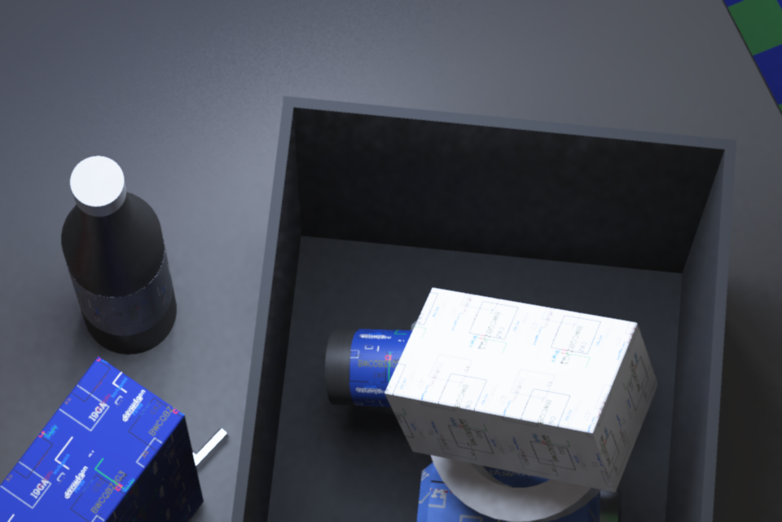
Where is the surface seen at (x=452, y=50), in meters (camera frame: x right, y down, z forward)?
(0.041, -0.140, 1.801)

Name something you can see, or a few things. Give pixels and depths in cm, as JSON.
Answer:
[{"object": "bottle", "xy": [117, 261], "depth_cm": 158.3}]

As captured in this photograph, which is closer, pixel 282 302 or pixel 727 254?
pixel 727 254

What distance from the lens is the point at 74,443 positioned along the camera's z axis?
1506 millimetres

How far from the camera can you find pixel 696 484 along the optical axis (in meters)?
1.51

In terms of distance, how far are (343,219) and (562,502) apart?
0.26 metres

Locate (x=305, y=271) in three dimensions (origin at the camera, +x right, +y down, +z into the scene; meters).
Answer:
(-0.055, 0.007, 1.746)

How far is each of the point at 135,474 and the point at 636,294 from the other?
1.304ft

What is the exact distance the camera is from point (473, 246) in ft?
5.71

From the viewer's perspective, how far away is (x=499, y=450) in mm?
1516

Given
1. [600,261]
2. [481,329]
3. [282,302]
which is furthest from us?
[600,261]

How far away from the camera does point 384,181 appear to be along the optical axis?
64.79 inches

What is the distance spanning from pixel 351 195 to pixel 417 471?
0.591ft

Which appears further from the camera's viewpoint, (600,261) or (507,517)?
(600,261)

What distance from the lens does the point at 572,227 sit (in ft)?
5.54

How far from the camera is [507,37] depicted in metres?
1.80

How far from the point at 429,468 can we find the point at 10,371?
28.6 cm

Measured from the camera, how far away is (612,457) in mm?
1491
